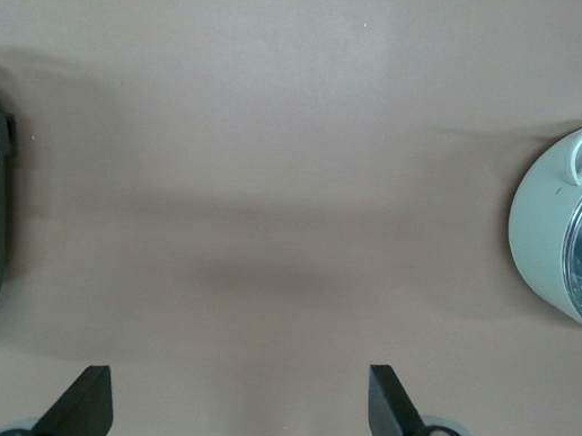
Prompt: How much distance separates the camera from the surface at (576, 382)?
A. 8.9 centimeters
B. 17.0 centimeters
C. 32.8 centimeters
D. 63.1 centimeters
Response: D.

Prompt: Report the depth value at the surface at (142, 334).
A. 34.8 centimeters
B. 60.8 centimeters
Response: B.

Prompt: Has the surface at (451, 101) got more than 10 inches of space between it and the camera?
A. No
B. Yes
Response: B.

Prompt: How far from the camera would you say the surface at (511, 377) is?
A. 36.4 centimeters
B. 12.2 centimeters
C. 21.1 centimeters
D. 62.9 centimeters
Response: D.

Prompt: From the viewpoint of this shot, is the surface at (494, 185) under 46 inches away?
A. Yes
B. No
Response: A.

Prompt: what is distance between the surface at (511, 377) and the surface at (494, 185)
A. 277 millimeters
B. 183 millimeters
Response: A.

